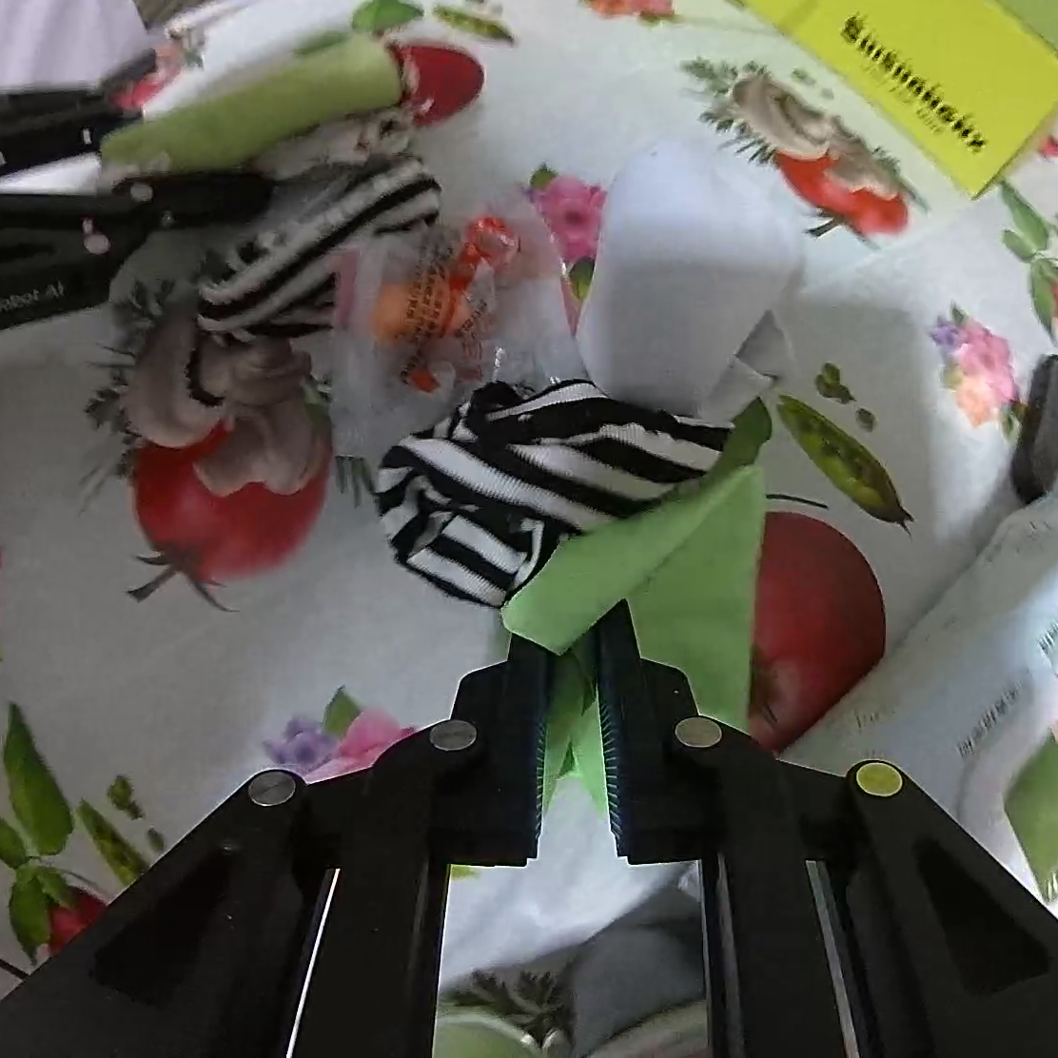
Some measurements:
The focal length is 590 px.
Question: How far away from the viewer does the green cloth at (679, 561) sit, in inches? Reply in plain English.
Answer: From the viewpoint of this photo, the green cloth at (679, 561) is 5.0 in away.

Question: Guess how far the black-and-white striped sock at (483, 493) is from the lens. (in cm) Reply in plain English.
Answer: The estimated depth of the black-and-white striped sock at (483, 493) from the camera is 11.4 cm.

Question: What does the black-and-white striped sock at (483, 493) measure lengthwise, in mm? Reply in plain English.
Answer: At full length, the black-and-white striped sock at (483, 493) measures close to 63 mm.

